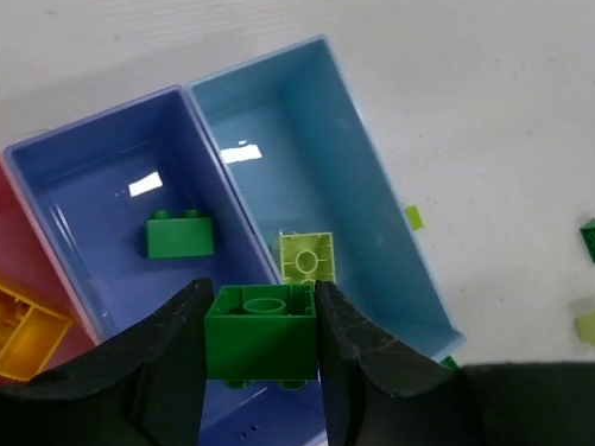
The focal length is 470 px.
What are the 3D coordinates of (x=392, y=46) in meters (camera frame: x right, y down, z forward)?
(0.065, -0.120, 0.324)

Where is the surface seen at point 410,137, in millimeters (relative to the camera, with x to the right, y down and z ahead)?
(77, -59, 322)

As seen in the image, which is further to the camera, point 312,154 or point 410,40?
point 410,40

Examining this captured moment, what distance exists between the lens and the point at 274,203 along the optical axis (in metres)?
0.279

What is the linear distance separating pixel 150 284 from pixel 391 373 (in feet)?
0.650

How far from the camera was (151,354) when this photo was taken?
8.5 cm

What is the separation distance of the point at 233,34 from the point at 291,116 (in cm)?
6.1

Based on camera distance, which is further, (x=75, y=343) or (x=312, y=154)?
(x=312, y=154)

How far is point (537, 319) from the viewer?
350 mm

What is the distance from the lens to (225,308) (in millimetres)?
140

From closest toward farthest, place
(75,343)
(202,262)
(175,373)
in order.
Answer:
(175,373) → (75,343) → (202,262)

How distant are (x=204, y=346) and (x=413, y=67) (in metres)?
0.270

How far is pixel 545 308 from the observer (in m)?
0.354

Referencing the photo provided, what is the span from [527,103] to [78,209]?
0.328 metres

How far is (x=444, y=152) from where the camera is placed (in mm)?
332

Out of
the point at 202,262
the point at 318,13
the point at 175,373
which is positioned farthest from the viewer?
the point at 318,13

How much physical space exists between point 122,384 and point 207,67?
0.239 meters

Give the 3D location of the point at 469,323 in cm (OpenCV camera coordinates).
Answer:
(12.1, 7.0, 32.7)

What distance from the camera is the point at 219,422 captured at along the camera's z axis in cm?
25.3

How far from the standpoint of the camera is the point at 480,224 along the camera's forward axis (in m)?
0.338

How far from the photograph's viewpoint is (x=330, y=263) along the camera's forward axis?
263mm

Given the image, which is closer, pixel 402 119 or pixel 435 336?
pixel 435 336

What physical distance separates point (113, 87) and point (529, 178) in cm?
29.9
